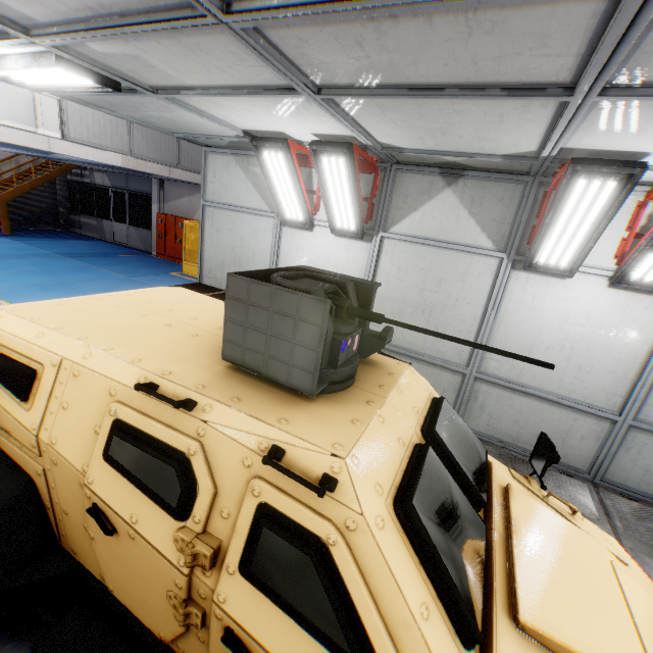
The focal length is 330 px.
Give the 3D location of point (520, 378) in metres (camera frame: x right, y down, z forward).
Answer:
(2.98, 0.79, 5.00)

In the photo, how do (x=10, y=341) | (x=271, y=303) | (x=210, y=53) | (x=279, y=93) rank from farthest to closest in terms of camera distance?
(x=279, y=93), (x=210, y=53), (x=10, y=341), (x=271, y=303)

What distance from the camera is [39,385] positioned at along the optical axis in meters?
1.91

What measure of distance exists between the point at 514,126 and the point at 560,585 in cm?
332

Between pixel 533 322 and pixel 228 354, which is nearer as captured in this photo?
pixel 228 354

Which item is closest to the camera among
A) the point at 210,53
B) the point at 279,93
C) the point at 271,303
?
the point at 271,303

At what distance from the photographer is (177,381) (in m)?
1.72

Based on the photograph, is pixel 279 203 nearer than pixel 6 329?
No

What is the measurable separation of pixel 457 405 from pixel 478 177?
3551mm

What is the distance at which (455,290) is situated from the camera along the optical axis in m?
5.14

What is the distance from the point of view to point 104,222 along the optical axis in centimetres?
1886

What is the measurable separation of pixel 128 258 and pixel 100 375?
53.4ft

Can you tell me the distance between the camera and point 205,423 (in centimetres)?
153

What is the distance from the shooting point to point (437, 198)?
498 centimetres

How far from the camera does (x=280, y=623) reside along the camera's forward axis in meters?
1.29

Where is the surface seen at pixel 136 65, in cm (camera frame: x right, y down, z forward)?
(-172, -236, 296)

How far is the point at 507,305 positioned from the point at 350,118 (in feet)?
11.1

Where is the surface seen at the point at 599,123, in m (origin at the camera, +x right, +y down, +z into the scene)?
(2.13, -1.58, 2.55)

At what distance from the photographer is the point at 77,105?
9.66 m

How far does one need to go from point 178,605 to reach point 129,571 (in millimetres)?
360

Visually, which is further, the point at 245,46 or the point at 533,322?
the point at 533,322

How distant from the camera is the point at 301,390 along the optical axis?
1.71 metres

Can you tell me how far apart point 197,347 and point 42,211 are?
24.2 metres
